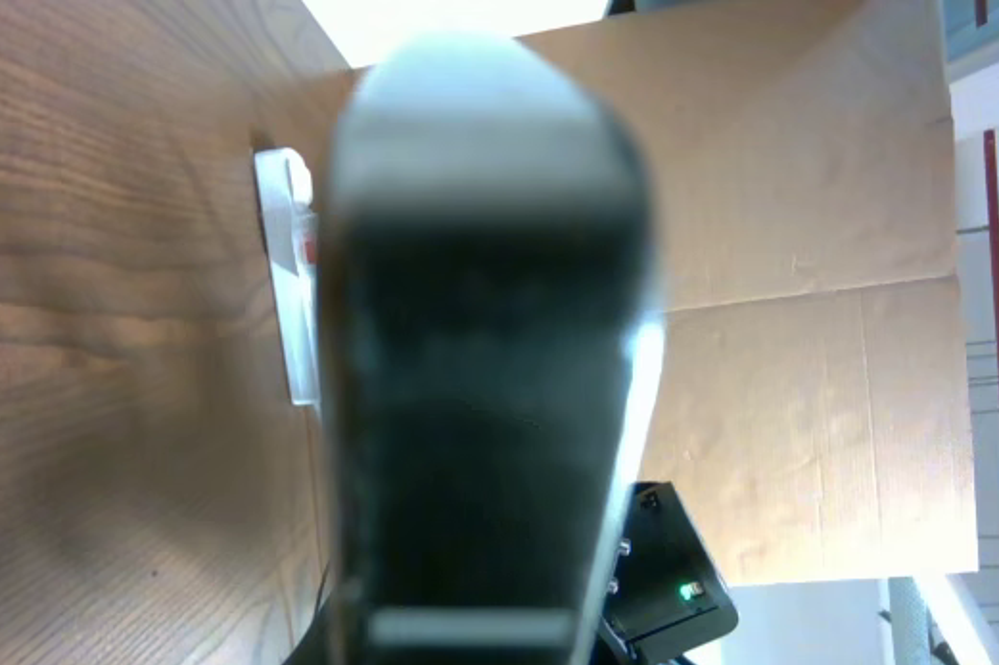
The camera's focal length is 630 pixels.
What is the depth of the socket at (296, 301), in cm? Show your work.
Real span ≈ 20.8 cm
Edge pixels: (279, 147), (308, 404)
Span in the image = √((308 − 279)² + (404 − 147)²) = 259 px
Depth = focal length × real span ÷ span in the image = 630 × 20.8 ÷ 259 = 50.6 cm
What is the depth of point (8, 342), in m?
0.229
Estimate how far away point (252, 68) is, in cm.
51.2
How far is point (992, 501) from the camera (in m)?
2.908
